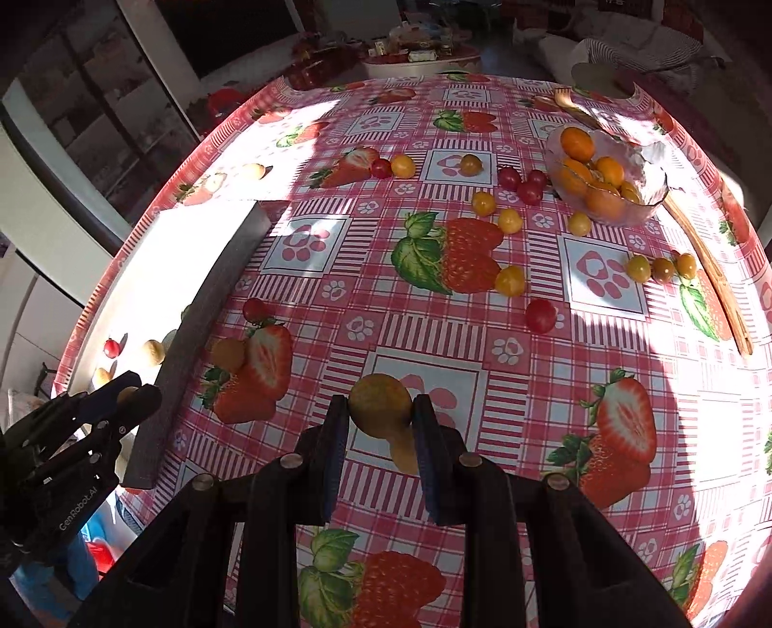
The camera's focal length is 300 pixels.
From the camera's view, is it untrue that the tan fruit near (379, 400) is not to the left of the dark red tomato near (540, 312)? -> Yes
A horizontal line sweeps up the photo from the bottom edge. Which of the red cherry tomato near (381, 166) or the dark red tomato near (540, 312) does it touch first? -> The dark red tomato
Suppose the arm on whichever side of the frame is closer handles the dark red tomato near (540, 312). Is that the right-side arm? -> Yes
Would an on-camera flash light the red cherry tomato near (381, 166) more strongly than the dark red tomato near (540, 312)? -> No
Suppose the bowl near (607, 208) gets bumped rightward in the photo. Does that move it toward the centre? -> No
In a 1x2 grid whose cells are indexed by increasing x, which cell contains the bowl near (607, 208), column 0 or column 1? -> Column 1
